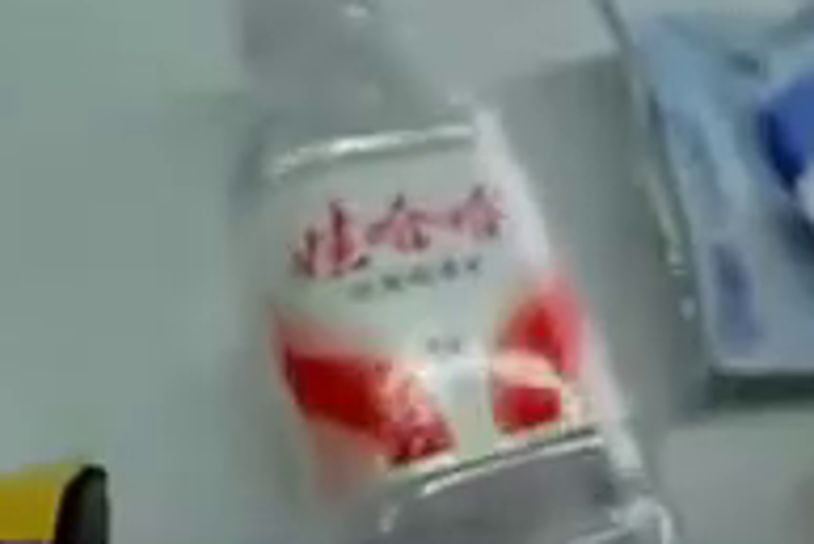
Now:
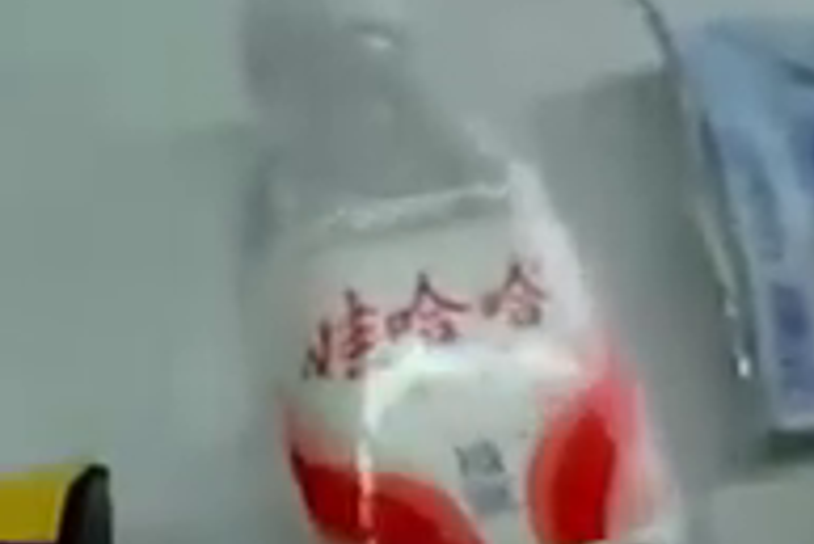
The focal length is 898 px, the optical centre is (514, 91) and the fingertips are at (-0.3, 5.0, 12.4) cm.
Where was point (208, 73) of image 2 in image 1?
[197, 54]
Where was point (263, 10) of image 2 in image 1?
out of view
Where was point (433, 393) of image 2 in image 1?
[405, 292]
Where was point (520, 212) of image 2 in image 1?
[483, 148]
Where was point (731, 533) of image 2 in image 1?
[681, 472]
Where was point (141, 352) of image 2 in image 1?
[131, 320]
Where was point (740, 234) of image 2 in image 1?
[682, 196]
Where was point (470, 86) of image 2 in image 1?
[442, 65]
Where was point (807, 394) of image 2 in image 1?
[745, 340]
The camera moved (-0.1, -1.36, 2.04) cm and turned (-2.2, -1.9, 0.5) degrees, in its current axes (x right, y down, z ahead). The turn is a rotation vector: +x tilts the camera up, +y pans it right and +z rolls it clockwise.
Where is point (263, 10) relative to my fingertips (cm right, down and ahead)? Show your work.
In image 1: out of view, so can't triangulate
Depth: about 15.7 cm
Right of the camera = (x - centre x) * depth / focal length = (263 - 514) * 15.7 / 898 = -4.4 cm
Down from the camera = (y - centre y) * depth / focal length = (10 - 91) * 15.7 / 898 = -1.4 cm
From the fingertips = (right, down, depth) - fingertips = (-4.4, -1.4, 15.7) - (-0.3, 5.0, 12.4) = (-4.1, -6.4, 3.3) cm
Between the fingers? no
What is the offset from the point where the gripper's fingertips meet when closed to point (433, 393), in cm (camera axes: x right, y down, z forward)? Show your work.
In image 1: (405, 292)
Lens distortion: small
Without the rotation = (405, 292) rotated by (2.2, 1.9, -0.5) degrees = (437, 256)
Parallax in y = 256 - 393 = -137 px
Pixels from centre = 256 - 91 = 165 px
Depth = (focal length * move down - pixels from centre * move ahead) / parallax = (898 * (-1.36) - 165 * 2.04) / (-137) = (-1221.28 - 336.6) / (-137) = -1557.88 / (-137) = 11.4 cm
Right of the camera: about -1.1 cm
Down from the camera: about 4.0 cm
From the fingertips = (right, down, depth) - fingertips = (-1.1, 4.0, 11.4) - (-0.3, 5.0, 12.4) = (-0.8, -1.0, -1.0) cm
Between the fingers? maybe
